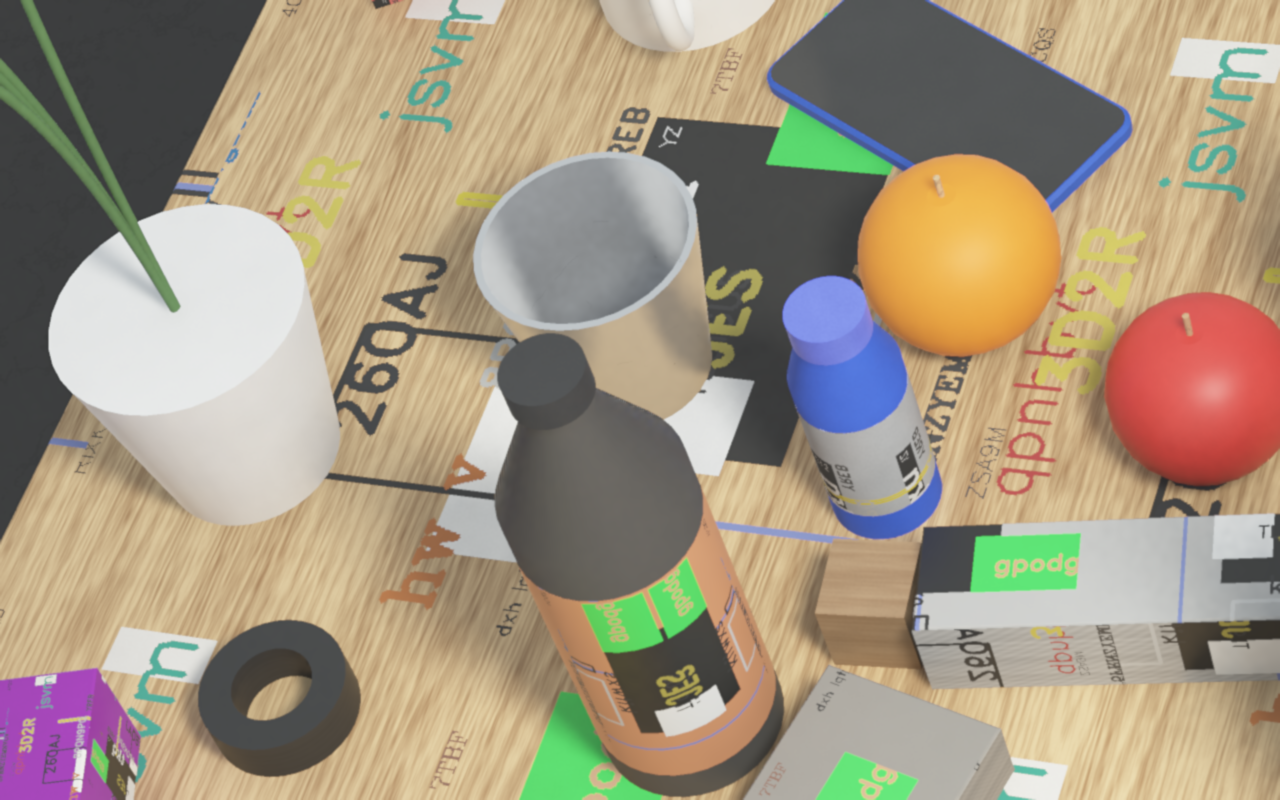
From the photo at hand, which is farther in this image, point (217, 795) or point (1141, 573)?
point (217, 795)

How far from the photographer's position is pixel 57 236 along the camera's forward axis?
9.522 ft

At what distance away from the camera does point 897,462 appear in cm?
143.1

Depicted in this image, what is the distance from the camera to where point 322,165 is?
165.7 cm

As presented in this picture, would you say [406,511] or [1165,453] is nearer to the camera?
[1165,453]

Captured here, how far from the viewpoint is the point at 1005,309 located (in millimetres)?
1463

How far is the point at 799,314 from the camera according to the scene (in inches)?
54.82

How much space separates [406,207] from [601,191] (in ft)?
0.448

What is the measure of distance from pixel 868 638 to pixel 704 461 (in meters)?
0.126

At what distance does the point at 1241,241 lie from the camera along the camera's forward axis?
59.32 inches

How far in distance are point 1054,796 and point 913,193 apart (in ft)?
0.786

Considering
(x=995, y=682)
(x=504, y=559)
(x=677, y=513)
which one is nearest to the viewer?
(x=677, y=513)

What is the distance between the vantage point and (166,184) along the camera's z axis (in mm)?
2907

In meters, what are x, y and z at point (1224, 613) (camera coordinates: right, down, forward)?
(0.202, 0.074, 1.357)

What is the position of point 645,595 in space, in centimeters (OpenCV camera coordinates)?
(0.2, 6.6, 132.1)

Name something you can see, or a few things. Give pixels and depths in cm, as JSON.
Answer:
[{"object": "bottle", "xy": [632, 577], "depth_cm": 131.2}]

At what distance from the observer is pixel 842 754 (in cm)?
137.4

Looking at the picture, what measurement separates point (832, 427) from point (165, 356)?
26.0cm
